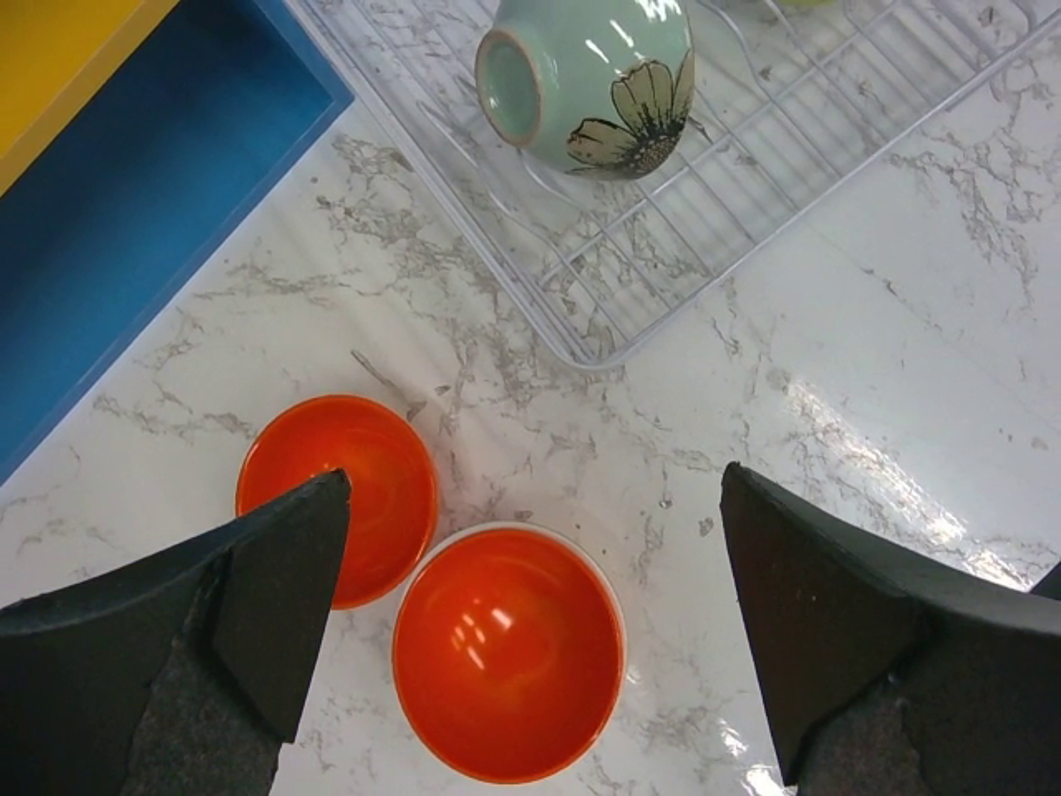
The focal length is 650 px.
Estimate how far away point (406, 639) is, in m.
0.321
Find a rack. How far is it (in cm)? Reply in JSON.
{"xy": [808, 92], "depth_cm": 38.6}
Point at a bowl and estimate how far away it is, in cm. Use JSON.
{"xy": [509, 642], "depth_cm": 33.1}
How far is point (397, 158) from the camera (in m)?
0.422
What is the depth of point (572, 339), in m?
0.388
